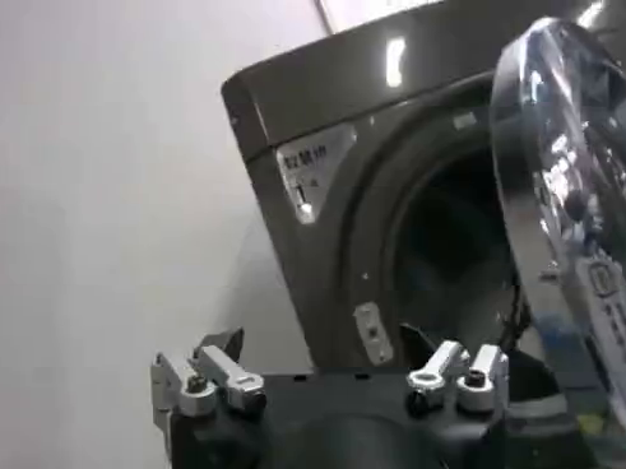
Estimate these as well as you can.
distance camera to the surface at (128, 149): 1.4 metres
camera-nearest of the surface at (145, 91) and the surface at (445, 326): The surface at (445, 326)
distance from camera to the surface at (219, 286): 1.4 metres
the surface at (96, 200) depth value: 1.4 metres
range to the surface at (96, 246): 1.4 metres
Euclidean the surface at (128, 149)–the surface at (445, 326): 1.2 metres
